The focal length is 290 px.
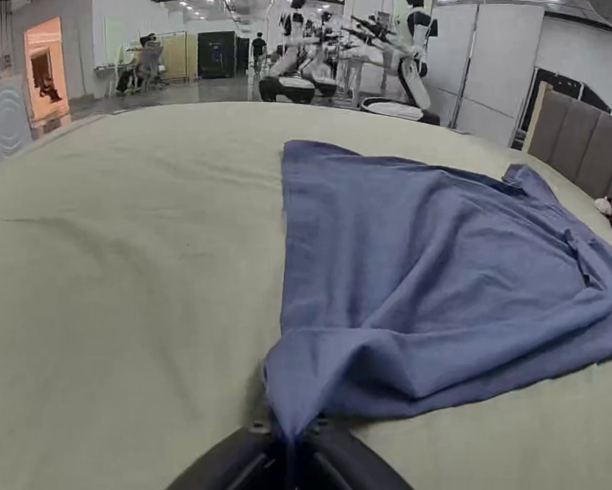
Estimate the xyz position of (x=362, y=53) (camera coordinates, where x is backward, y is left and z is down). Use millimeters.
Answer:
(-3135, -728, -2414)

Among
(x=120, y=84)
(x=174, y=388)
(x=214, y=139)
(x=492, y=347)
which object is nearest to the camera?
(x=174, y=388)

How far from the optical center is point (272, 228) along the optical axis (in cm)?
26.3

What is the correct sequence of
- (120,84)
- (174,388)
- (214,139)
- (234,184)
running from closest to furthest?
(174,388), (234,184), (214,139), (120,84)

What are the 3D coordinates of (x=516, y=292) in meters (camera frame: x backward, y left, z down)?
(-0.224, -0.197, 0.038)

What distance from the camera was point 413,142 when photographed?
2.201ft

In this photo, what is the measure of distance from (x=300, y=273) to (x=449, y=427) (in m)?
0.146

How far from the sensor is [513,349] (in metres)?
0.162

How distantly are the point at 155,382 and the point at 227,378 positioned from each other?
41 millimetres

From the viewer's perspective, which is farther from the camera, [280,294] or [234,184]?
[234,184]

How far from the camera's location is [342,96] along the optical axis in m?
4.486

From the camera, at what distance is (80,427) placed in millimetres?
98

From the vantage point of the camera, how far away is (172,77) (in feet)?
20.280

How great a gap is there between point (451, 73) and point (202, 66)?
616.3 cm

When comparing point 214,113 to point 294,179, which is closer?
point 294,179

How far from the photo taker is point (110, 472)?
0.085m

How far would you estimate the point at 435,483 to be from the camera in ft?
0.336

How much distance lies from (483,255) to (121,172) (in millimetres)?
478

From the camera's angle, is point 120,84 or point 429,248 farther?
point 120,84

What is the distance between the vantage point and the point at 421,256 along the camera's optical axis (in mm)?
252

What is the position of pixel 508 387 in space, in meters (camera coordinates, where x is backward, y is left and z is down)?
(-0.149, -0.140, 0.091)

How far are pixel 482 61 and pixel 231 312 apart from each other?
11.855 ft

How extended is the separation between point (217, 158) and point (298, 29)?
353.1 centimetres
